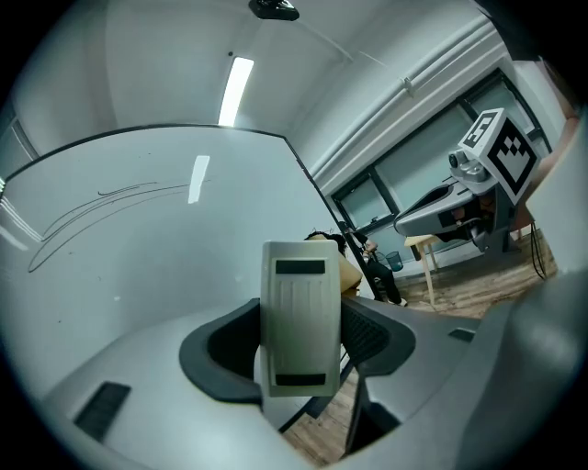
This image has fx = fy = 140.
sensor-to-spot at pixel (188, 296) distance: 201 millimeters
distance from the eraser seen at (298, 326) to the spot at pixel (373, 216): 3184 millimeters
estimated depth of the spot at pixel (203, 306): 208 millimeters
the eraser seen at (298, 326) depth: 75 millimeters
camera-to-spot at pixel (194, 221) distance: 265 millimeters
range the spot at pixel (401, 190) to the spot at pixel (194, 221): 3056 millimeters
